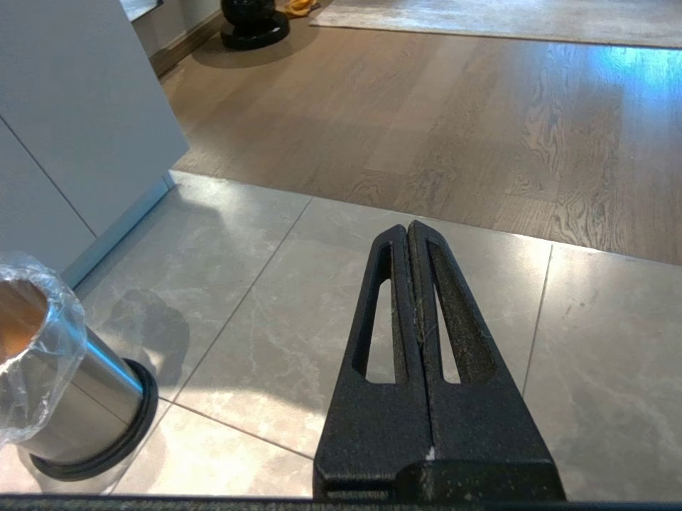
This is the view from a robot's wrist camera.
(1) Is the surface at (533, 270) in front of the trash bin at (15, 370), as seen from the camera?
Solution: no
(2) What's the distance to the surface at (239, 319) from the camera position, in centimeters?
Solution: around 95 cm
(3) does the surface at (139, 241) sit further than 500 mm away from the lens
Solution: yes
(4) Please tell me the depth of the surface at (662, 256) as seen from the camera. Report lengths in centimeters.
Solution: around 89 cm
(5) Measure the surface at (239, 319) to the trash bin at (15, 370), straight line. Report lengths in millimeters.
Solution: around 402 mm
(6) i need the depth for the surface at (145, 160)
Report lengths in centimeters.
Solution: around 109 cm
